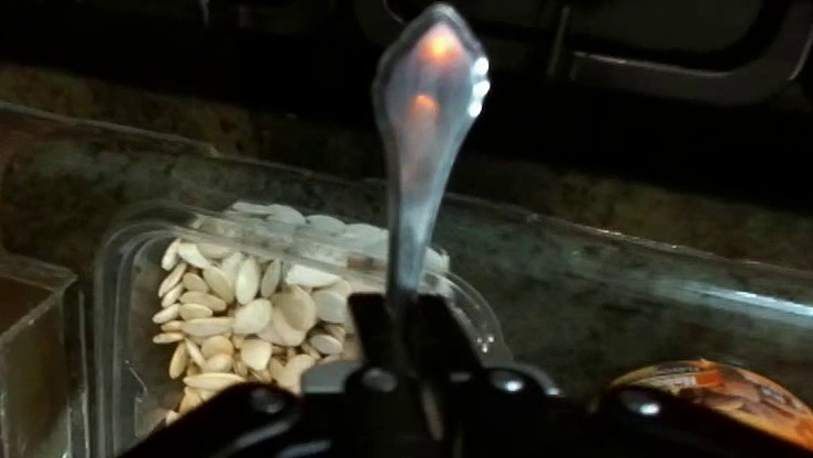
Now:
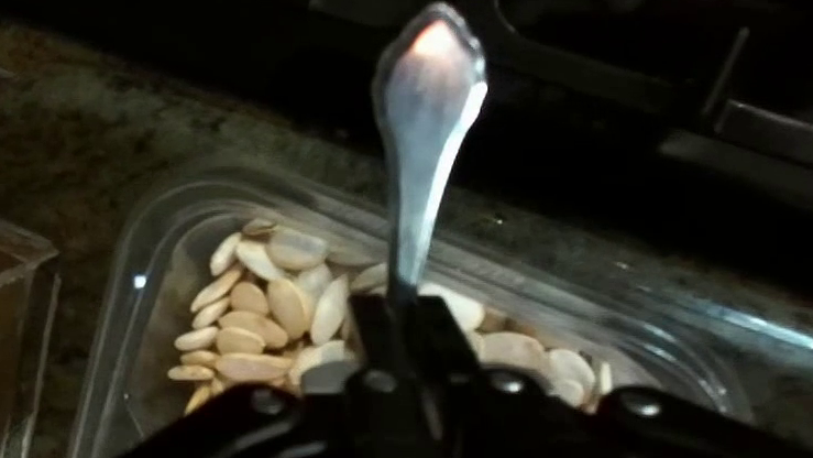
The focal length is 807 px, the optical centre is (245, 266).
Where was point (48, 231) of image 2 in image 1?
[67, 262]
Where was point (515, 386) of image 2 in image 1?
on the gripper
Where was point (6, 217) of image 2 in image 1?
[34, 256]
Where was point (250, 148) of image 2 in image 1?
[194, 186]
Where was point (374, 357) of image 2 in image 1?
on the gripper
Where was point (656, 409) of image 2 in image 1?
on the gripper
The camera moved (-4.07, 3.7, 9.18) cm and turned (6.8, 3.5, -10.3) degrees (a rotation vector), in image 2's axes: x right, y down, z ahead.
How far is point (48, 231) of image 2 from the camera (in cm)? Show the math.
Same point in image 1: (67, 262)
Lens distortion: small
Corrected for the turn = (67, 262) rotated by (-6.8, -3.5, 10.3) degrees = (9, 321)
Parallax in y = 321 - 231 = 90 px
Pixels from centre = 321 - 266 = 55 px
Depth = (focal length * move down - pixels from centre * move ahead) / parallax = (807 * 3.7 - 55 * 9.18) / 90 = (2985.9 - 504.9) / 90 = 2481 / 90 = 27.6 cm
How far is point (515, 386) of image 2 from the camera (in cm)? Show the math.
Same point in image 1: it moves with the camera, so can't triangulate
Estimated depth ≈ 12.7 cm
